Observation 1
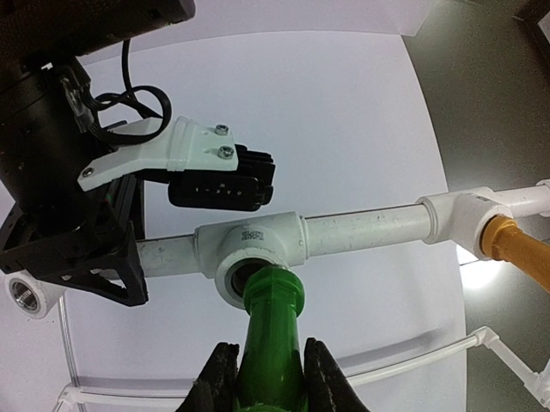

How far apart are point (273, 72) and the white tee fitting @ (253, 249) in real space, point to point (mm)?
Around 619 mm
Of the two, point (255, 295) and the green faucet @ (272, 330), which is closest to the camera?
The green faucet @ (272, 330)
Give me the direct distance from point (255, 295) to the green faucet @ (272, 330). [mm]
Around 26 mm
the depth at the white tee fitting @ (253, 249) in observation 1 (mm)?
Around 146 mm
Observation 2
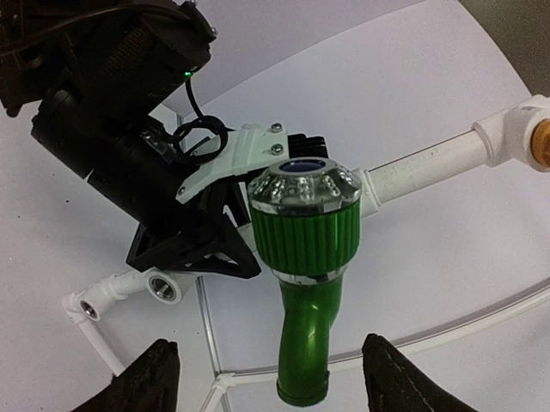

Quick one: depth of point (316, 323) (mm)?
Around 96 mm
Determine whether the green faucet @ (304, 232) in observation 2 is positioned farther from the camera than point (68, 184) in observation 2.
No
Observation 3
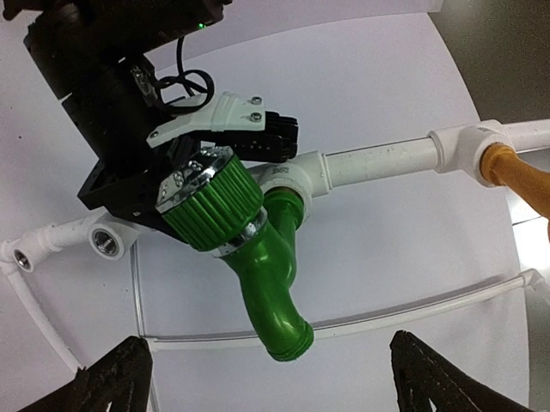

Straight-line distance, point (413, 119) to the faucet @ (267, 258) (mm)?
Around 661 mm
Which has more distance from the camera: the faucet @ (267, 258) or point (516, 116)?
Point (516, 116)
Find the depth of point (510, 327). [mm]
Around 480 mm
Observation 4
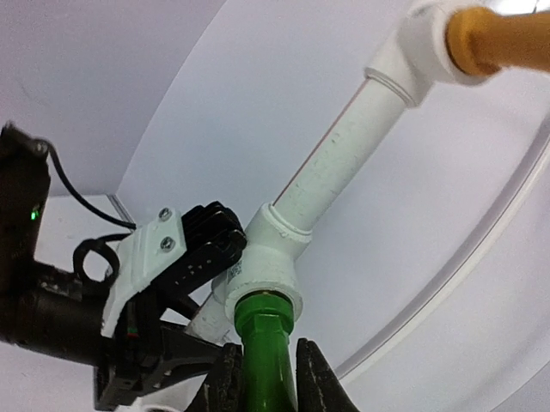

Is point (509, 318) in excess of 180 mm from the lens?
Yes
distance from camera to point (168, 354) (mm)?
Around 150 mm
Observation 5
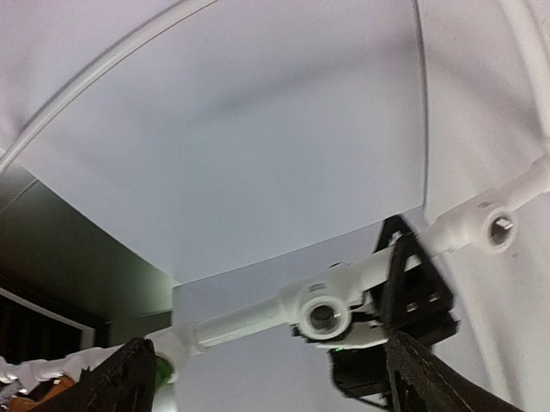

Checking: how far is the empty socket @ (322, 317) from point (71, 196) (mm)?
Around 738 mm
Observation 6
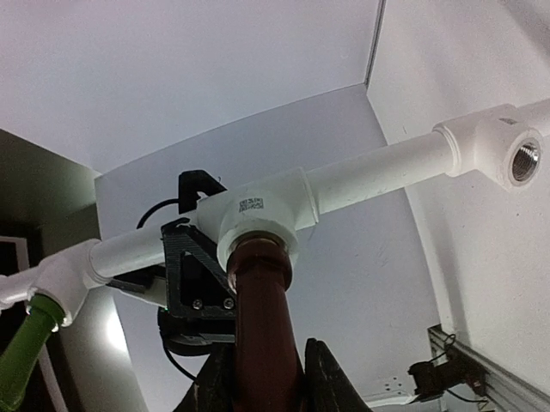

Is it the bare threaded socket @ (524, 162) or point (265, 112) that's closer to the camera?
The bare threaded socket @ (524, 162)
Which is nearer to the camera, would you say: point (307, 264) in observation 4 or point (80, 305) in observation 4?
Point (80, 305) in observation 4
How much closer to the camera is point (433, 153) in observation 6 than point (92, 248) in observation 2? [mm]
325 mm
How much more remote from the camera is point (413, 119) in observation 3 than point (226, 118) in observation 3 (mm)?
Around 461 mm
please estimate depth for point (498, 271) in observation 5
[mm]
Around 434 mm
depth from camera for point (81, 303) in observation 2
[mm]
Around 301 mm
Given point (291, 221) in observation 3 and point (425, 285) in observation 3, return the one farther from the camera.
Point (425, 285) in observation 3
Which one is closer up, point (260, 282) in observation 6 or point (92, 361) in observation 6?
Point (260, 282) in observation 6
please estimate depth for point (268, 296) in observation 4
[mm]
Around 129 mm
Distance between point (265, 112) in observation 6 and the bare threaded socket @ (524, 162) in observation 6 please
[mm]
Around 817 mm
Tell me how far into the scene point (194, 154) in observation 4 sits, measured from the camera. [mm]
Around 724 mm
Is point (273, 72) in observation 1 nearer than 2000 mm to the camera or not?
Yes
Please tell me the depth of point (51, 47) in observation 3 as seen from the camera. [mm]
Around 111 mm
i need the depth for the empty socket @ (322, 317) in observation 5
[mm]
Around 223 mm
